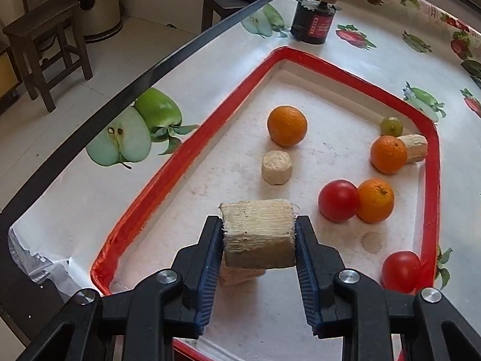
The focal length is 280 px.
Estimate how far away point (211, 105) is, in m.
0.264
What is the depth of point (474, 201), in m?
0.252
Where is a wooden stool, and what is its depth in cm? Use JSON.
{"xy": [49, 16], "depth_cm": 92.9}
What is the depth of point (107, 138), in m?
0.200
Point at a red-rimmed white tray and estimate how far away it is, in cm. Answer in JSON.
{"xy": [259, 341], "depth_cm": 14.4}
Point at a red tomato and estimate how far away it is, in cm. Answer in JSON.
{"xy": [339, 201], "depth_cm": 19.0}
